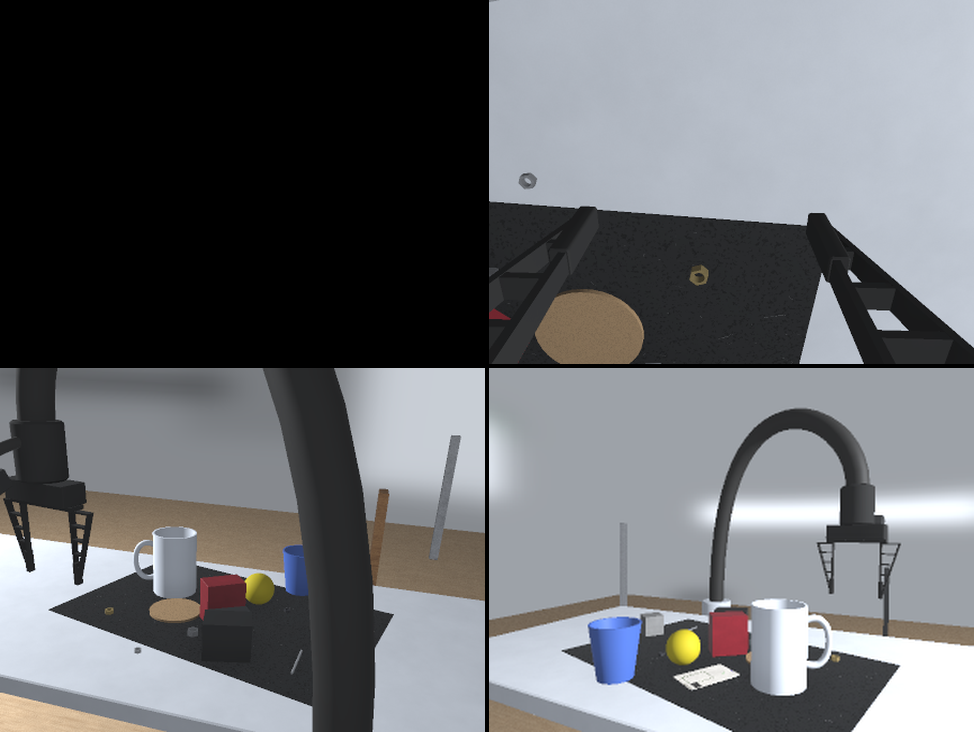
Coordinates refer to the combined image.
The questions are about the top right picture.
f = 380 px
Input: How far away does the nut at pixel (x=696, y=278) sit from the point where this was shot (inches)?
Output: 11.3 inches
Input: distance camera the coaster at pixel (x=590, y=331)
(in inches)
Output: 12.0 inches
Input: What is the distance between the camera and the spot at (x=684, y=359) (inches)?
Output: 12.8 inches
